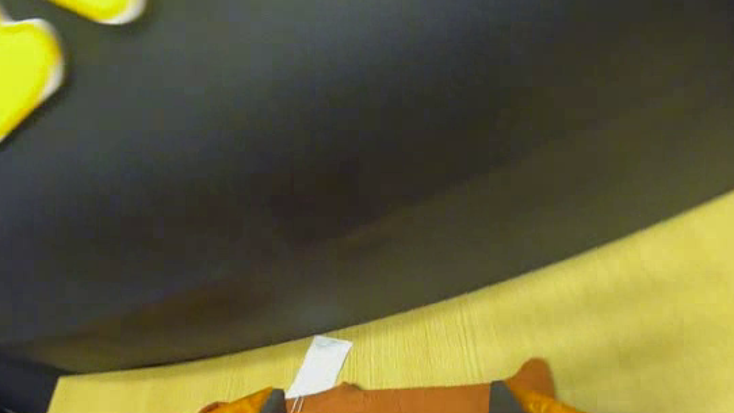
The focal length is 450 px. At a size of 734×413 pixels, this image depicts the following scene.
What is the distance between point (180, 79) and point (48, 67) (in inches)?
3.05

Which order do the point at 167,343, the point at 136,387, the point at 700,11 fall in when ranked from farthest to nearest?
the point at 136,387 > the point at 167,343 > the point at 700,11

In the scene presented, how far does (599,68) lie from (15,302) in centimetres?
55.4

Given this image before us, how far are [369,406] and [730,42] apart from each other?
1.438ft

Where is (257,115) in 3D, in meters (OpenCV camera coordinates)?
(-0.057, -0.053, 0.217)

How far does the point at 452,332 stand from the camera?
405 mm

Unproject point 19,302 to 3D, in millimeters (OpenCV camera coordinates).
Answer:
(-363, 109, 335)

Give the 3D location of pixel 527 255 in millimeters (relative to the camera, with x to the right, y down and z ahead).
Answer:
(147, 50, 378)

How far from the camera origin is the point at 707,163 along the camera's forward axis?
11.97 inches

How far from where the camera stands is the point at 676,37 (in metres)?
0.200

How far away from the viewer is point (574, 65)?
214 mm

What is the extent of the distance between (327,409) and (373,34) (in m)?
0.351

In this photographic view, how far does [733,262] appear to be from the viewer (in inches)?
12.02

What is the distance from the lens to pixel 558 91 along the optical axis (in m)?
0.227

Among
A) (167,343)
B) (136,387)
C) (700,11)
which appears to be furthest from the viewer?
(136,387)

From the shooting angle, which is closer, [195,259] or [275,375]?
[195,259]

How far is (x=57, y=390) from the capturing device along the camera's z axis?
590mm

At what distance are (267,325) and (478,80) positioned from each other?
13.35 inches

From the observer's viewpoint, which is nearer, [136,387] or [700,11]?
[700,11]

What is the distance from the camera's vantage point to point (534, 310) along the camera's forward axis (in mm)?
383

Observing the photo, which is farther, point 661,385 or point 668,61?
point 661,385

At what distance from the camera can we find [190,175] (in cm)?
24.1

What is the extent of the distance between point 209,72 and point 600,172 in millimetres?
274
